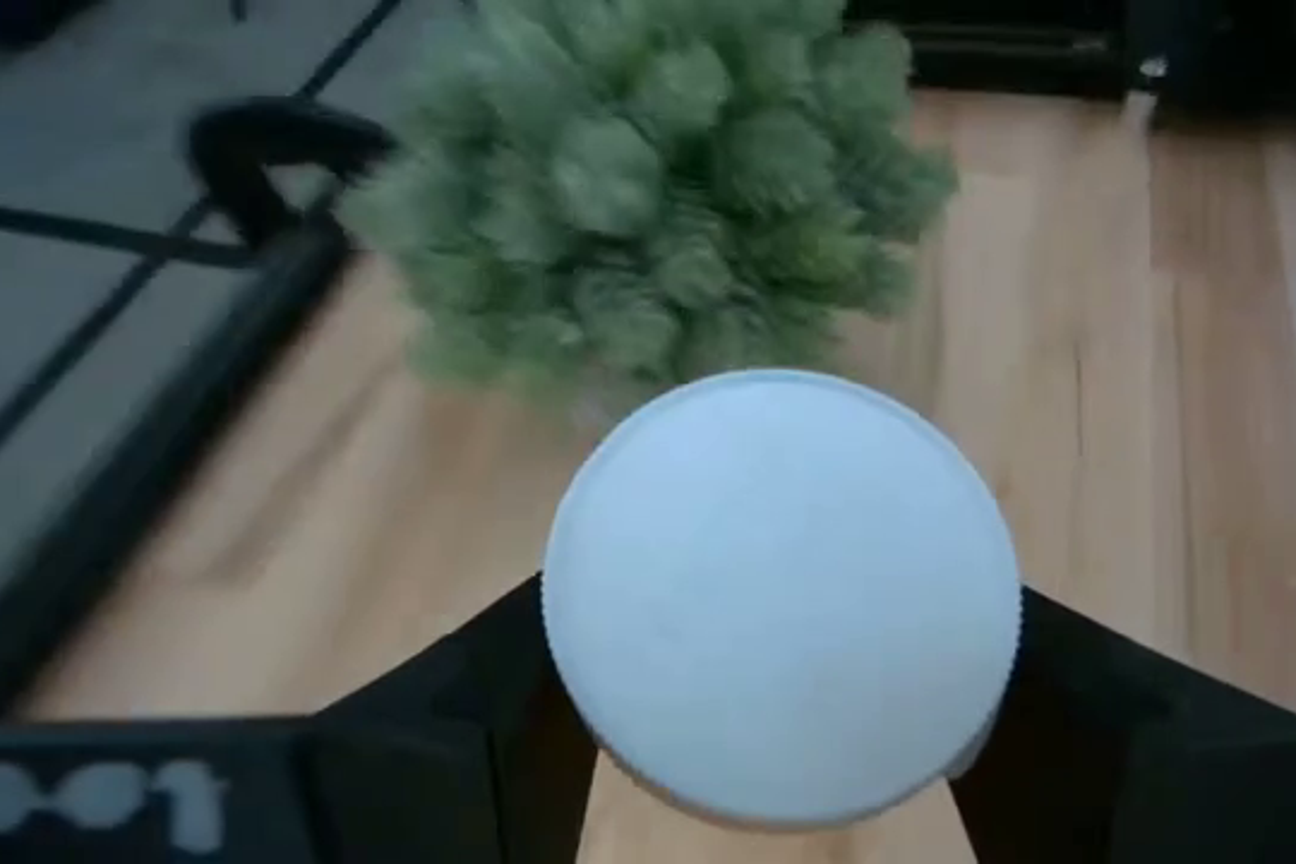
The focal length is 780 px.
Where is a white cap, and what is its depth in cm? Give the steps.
Location: (781, 574)
Edge pixels: (543, 597), (1018, 597)
Size in the image = 1018 − 543 = 475 px
Actual size ≈ 4.4 cm
Depth = focal length × actual size / size in the image = 780 × 4.4 / 475 = 7.2 cm
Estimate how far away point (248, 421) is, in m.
0.29
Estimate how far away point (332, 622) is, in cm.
23.8
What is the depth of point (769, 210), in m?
0.16
